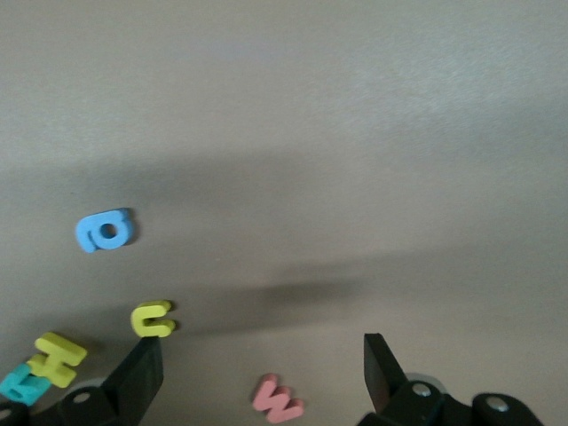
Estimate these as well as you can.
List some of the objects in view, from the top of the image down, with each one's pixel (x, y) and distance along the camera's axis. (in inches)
blue foam letter: [91, 234]; 8.3 in
yellow foam letter: [143, 323]; 8.9 in
yellow foam letter: [60, 351]; 9.1 in
blue foam letter: [19, 385]; 9.4 in
pink foam letter: [272, 398]; 9.2 in

